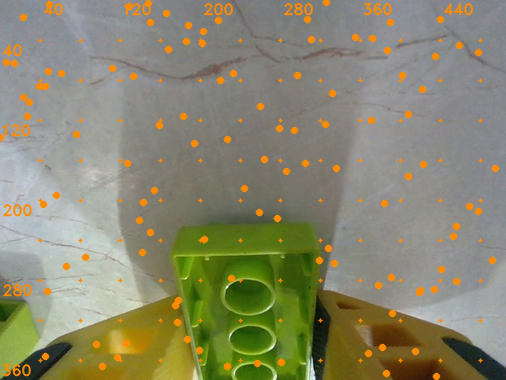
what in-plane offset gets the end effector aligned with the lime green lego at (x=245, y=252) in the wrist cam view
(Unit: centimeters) 0cm left and 3cm up
